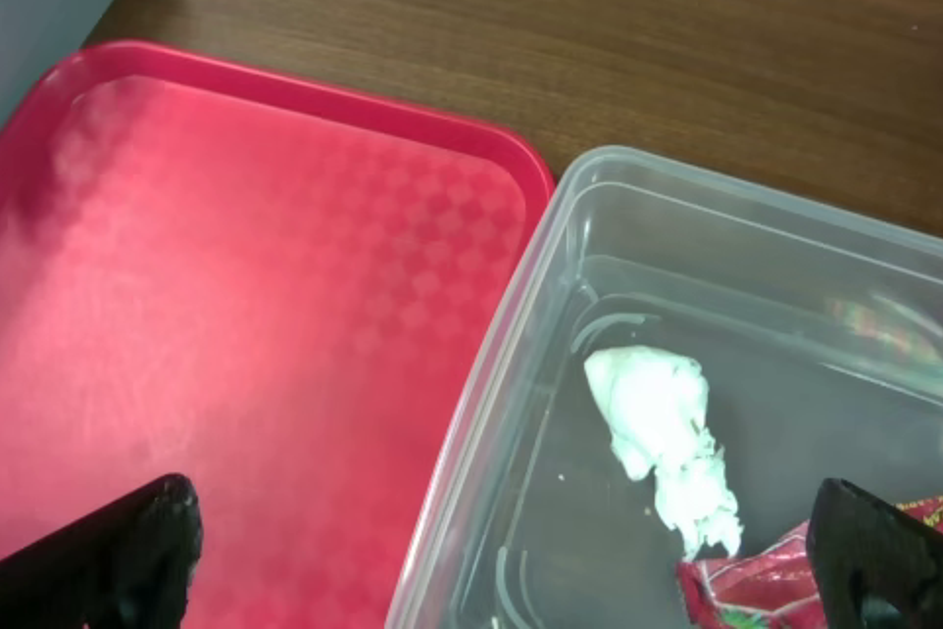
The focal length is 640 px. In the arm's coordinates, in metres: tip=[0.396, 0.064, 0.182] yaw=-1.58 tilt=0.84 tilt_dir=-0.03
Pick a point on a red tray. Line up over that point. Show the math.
Red tray: at (193, 294)
Where the gripper would land: (498, 536)
Offset right in the picture ≈ -0.151 m
Offset up in the picture ≈ 0.110 m
Picture right, in the arm's axes = (cos(yaw), sin(yaw)) = (cos(-1.58), sin(-1.58)) = (-0.009, -1.000)
Picture up, in the arm's axes = (-sin(yaw), cos(yaw)) = (1.000, -0.009)
Move = offset right × picture right + offset up × picture up = -0.151 × (-0.009, -1.000) + 0.110 × (1.000, -0.009) = (0.111, 0.150) m
New position = tip + move = (0.396, 0.064) + (0.111, 0.150) = (0.507, 0.214) m
Length of the move = √(0.111² + 0.150²) = 0.187 m
Lined up to begin with (within 0.02 m)? 0.187 ≥ 0.02, so no
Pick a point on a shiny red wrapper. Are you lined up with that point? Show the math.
Shiny red wrapper: at (747, 592)
Where the gripper would land: (498, 536)
Offset right in the picture ≈ 0.096 m
Offset up in the picture ≈ -0.020 m
Picture right, in the arm's axes = (cos(yaw), sin(yaw)) = (cos(-1.58), sin(-1.58)) = (-0.009, -1.000)
Picture up, in the arm's axes = (-sin(yaw), cos(yaw)) = (1.000, -0.009)
Move = offset right × picture right + offset up × picture up = 0.096 × (-0.009, -1.000) + (-0.020) × (1.000, -0.009) = (-0.021, -0.096) m
New position = tip + move = (0.396, 0.064) + (-0.021, -0.096) = (0.375, -0.032) m
Length of the move = √((-0.021)² + (-0.096)²) = 0.098 m
Lined up (within 0.02 m)? 0.098 ≥ 0.02, so no
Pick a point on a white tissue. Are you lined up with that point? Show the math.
White tissue: at (651, 390)
Where the gripper would land: (498, 536)
Offset right in the picture ≈ 0.061 m
Offset up in the picture ≈ 0.054 m
Picture right, in the arm's axes = (cos(yaw), sin(yaw)) = (cos(-1.58), sin(-1.58)) = (-0.009, -1.000)
Picture up, in the arm's axes = (-sin(yaw), cos(yaw)) = (1.000, -0.009)
Move = offset right × picture right + offset up × picture up = 0.061 × (-0.009, -1.000) + 0.054 × (1.000, -0.009) = (0.053, -0.061) m
New position = tip + move = (0.396, 0.064) + (0.053, -0.061) = (0.449, 0.003) m
Length of the move = √(0.053² + (-0.061)²) = 0.081 m
Lined up (within 0.02 m)? 0.081 ≥ 0.02, so no
